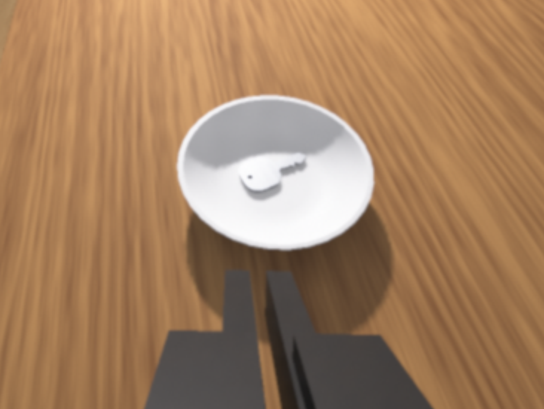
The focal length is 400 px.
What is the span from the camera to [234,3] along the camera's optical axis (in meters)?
0.38

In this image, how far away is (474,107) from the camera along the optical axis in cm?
32.5

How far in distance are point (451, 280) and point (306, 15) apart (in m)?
0.27

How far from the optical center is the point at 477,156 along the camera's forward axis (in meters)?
0.30

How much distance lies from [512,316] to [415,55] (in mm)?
225

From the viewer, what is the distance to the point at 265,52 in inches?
13.54

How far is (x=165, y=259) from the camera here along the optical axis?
0.23 meters

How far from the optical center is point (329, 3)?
39.5 centimetres

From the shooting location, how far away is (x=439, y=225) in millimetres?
261

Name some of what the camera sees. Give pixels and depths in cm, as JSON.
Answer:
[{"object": "key", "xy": [266, 171], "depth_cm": 26.2}, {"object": "bowl", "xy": [300, 189], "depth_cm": 26.1}]

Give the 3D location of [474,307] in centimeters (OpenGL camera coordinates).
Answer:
(10.9, -5.5, -23.4)

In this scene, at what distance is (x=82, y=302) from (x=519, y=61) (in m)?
0.39

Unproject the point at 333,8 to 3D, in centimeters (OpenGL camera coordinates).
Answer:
(5.9, 19.1, -39.1)

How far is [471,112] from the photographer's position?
0.32 m
